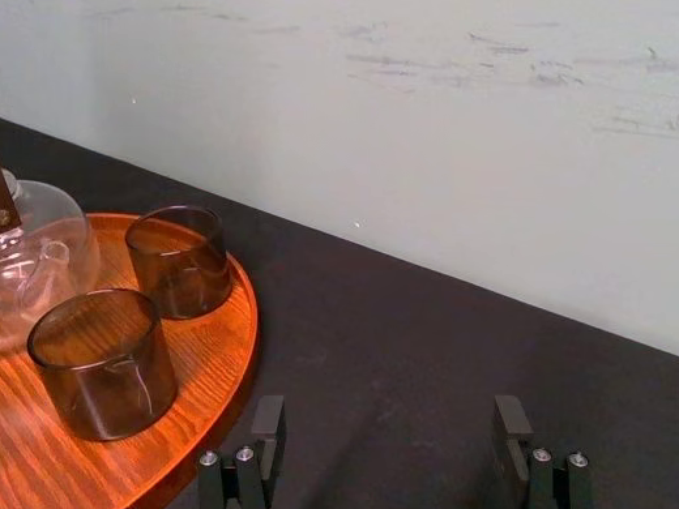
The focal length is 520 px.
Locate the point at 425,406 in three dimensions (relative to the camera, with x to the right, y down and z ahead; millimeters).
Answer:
(54, 96, 321)

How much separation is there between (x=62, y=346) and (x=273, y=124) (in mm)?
275

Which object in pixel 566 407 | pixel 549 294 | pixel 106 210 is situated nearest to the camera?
pixel 566 407

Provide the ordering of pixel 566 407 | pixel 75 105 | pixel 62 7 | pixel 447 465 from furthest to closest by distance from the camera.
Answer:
pixel 75 105 > pixel 62 7 > pixel 566 407 > pixel 447 465

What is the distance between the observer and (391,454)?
292 mm

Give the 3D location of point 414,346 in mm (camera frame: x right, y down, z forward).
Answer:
(54, 66, 368)

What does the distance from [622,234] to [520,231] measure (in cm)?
7.4

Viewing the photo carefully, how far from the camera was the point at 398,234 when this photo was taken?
1.527 feet

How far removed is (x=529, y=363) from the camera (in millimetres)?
351

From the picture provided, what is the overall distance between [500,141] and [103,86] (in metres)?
0.474

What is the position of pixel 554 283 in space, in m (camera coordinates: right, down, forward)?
(0.172, 0.024, 0.402)

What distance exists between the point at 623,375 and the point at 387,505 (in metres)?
0.192

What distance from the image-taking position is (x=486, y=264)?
0.429 m

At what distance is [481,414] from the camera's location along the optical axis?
31.5 cm

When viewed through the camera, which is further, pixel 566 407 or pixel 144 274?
pixel 144 274

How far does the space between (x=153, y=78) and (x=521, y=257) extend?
422mm

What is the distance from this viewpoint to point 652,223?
0.342 m

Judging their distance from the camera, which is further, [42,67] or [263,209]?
[42,67]

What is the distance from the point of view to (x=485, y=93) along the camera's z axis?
36.7cm

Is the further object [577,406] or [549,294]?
[549,294]

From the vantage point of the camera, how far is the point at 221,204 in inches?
21.97

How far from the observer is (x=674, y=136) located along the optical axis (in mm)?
312

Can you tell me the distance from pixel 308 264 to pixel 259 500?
0.321 m
